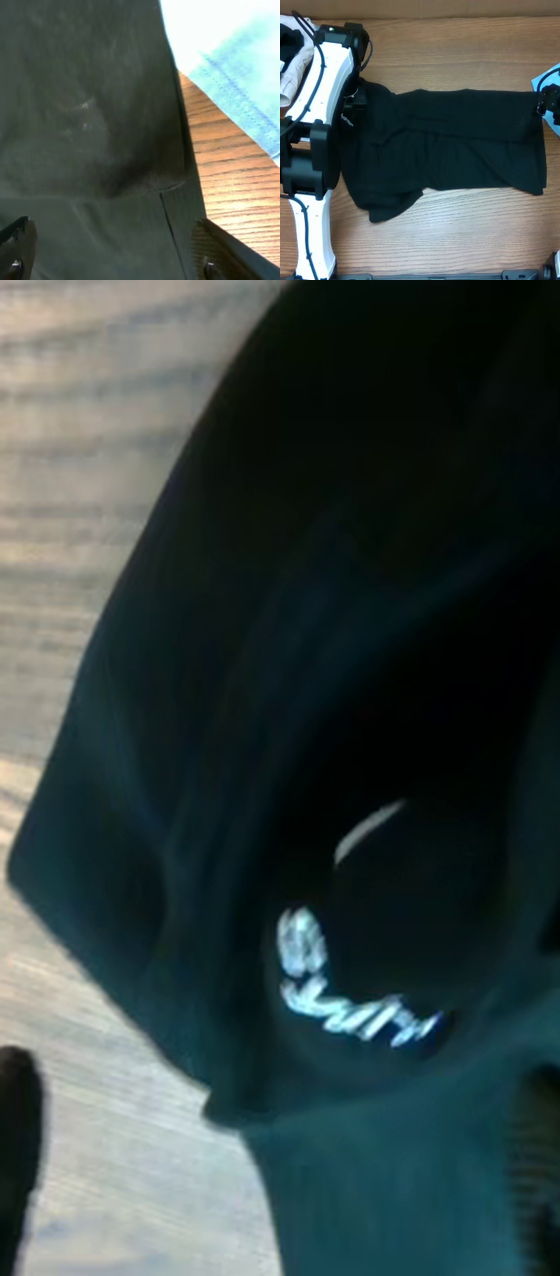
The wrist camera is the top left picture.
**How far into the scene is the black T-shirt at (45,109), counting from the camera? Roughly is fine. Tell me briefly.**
The scene depth at the black T-shirt at (45,109) is 7in.

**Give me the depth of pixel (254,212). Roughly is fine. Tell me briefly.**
The scene depth at pixel (254,212) is 7in.

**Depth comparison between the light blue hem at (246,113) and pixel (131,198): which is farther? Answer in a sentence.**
Of the light blue hem at (246,113) and pixel (131,198), the one with the larger depth is pixel (131,198).

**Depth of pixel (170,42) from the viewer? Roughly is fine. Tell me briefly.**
The camera sees pixel (170,42) at a depth of 6in.

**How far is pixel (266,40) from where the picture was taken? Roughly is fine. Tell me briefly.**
The scene depth at pixel (266,40) is 6in.

